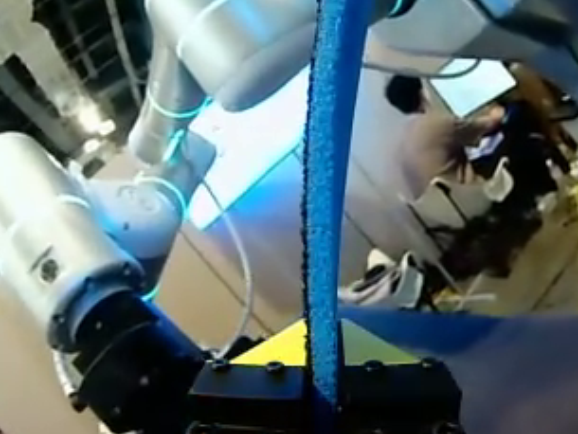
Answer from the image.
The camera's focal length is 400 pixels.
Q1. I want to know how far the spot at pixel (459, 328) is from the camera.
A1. about 0.48 m

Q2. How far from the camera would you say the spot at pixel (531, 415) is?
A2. about 0.27 m

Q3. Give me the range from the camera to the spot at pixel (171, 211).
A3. about 0.44 m

